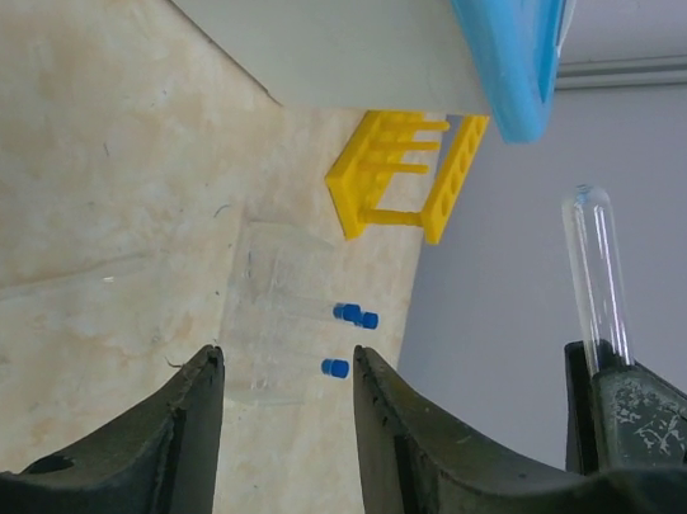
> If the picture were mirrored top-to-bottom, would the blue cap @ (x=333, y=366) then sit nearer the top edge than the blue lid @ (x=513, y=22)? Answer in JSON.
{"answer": "yes"}
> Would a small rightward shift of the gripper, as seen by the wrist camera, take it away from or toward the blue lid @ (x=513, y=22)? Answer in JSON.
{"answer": "toward"}
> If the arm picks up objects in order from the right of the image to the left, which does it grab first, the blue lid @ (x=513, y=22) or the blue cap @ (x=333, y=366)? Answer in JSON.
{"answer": "the blue lid"}
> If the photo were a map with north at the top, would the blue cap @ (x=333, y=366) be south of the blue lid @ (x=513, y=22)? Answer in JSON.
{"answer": "yes"}
